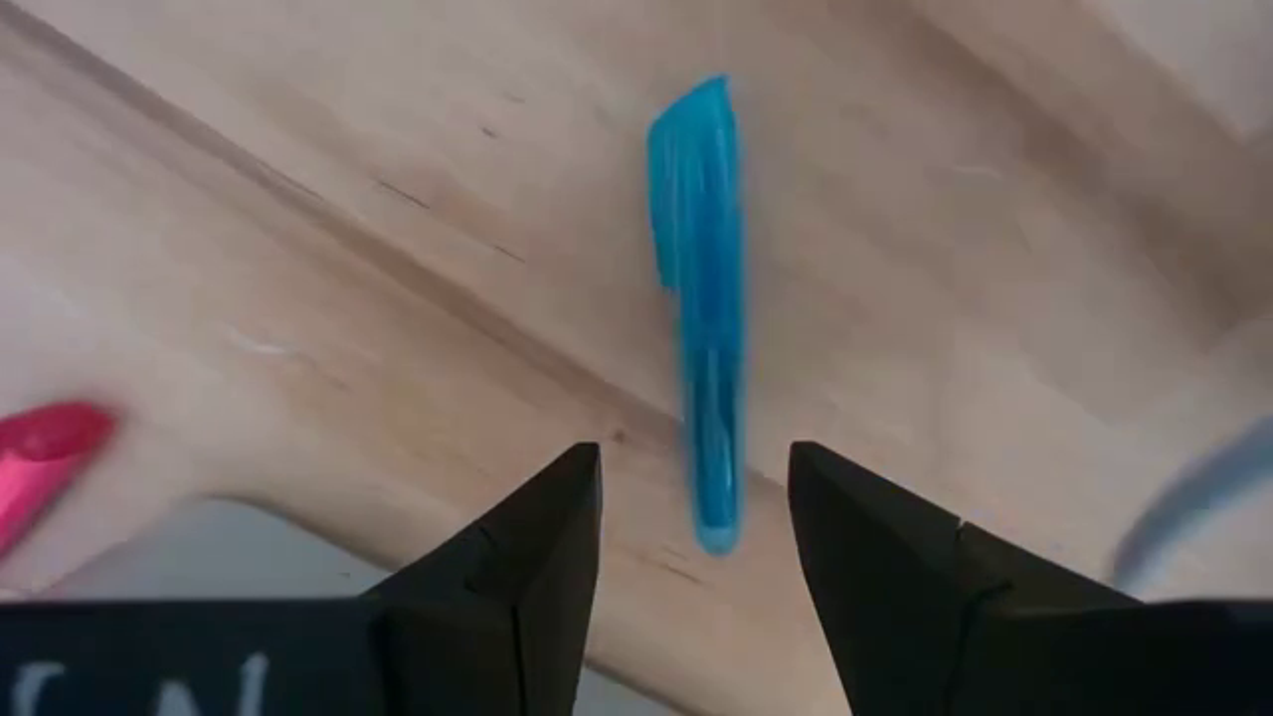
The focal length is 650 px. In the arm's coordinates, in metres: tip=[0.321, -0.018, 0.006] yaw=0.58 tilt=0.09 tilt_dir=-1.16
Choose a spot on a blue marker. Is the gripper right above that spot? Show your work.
Blue marker: at (703, 299)
Where the gripper would land: (696, 432)
Offset right in the image ≈ 0.000 m
Offset up in the image ≈ 0.027 m
Image right, in the arm's axes = (cos(yaw), sin(yaw)) = (cos(0.58), sin(0.58)) = (0.836, 0.548)
Image up, in the arm's axes = (-sin(yaw), cos(yaw)) = (-0.548, 0.836)
Move = offset right * image right + offset up * image up = 0.000 * (0.836, 0.548) + 0.027 * (-0.548, 0.836) = (-0.015, 0.023) m
New position = tip + move = (0.321, -0.018) + (-0.015, 0.023) = (0.306, 0.005) m
Distance to move = sqrt((-0.015)^2 + 0.023^2) = 0.027 m
Lined up (within 0.02 m)? 0.027 >= 0.02, so no
